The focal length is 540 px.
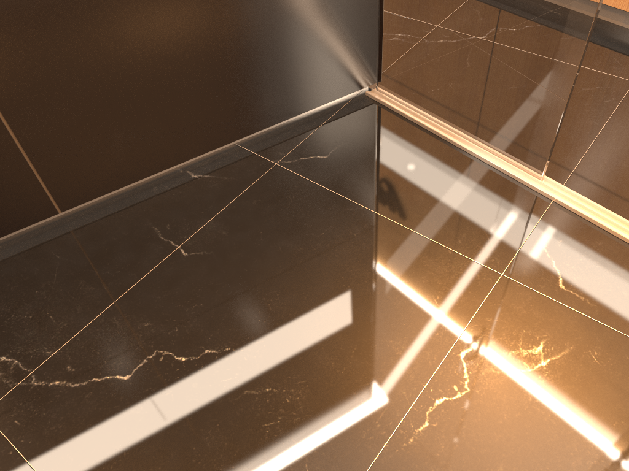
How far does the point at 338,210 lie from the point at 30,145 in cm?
110

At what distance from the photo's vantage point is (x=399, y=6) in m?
2.14

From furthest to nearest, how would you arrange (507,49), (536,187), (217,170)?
(217,170), (536,187), (507,49)

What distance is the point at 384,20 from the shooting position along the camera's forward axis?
7.36 ft

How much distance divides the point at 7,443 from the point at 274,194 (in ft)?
3.94

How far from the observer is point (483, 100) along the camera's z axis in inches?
81.6

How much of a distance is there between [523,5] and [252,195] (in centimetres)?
115

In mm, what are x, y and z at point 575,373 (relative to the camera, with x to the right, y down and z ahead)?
(751, 397, 1570)

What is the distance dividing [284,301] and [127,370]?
20.9 inches

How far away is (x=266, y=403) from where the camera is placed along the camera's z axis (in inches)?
62.0

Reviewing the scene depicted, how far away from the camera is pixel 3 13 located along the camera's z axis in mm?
1565

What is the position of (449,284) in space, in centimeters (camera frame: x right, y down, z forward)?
(45, 16, 180)

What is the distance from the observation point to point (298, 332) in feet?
5.65

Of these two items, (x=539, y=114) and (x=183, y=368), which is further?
(x=539, y=114)

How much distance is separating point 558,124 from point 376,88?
927 mm

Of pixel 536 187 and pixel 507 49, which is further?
pixel 536 187

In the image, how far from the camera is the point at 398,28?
2206 mm

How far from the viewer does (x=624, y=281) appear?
1762 mm

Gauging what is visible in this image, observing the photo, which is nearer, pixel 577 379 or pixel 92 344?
pixel 577 379

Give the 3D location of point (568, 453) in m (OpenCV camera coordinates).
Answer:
(0.66, 0.57, 1.43)

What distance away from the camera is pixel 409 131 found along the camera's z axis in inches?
92.2

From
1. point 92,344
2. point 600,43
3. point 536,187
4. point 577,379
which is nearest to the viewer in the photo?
point 577,379

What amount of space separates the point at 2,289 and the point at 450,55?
72.7 inches
